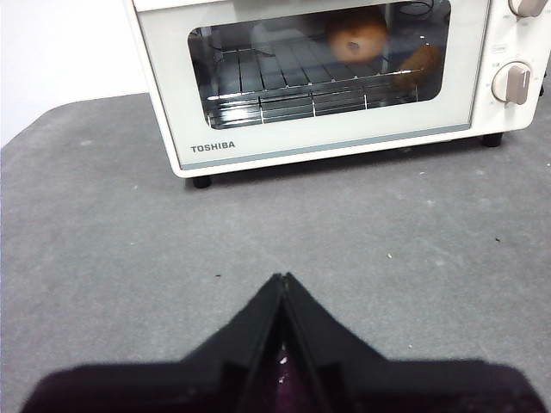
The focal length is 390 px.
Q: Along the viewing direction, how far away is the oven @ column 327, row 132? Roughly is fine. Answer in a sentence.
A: The oven @ column 327, row 132 sits about 38 centimetres away.
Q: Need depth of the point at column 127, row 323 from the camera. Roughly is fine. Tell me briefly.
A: Close to 28 centimetres.
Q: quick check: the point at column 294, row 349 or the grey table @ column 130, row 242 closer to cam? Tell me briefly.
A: Going with the point at column 294, row 349.
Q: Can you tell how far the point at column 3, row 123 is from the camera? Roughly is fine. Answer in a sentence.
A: I'd say 75 centimetres.
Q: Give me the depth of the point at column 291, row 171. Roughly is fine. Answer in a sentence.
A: I'd say 43 centimetres.
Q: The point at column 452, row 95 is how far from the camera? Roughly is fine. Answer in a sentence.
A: It's 38 centimetres away.
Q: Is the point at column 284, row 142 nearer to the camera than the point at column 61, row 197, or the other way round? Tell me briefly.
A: The point at column 284, row 142.
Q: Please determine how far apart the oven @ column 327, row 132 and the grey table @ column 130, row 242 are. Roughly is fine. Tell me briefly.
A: roughly 21 centimetres
